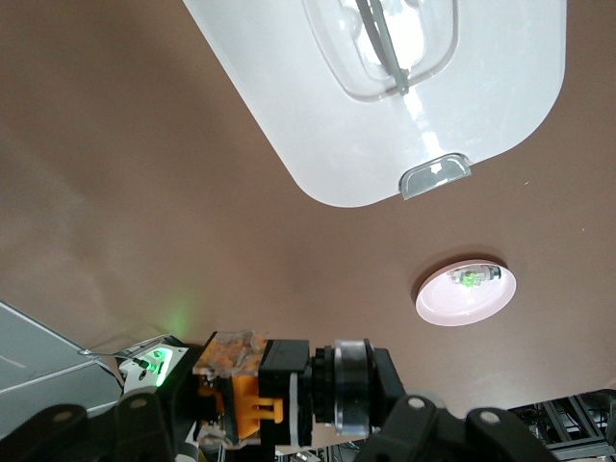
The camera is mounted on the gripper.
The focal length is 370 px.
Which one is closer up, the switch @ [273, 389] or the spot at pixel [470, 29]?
the switch @ [273, 389]
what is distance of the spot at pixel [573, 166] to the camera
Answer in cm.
53.3 centimeters
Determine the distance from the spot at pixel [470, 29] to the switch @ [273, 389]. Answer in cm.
27.4 centimeters
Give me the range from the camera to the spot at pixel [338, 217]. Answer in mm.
577 millimeters
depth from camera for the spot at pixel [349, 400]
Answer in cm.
12.6 centimeters
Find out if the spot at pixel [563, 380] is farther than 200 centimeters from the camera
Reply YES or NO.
NO
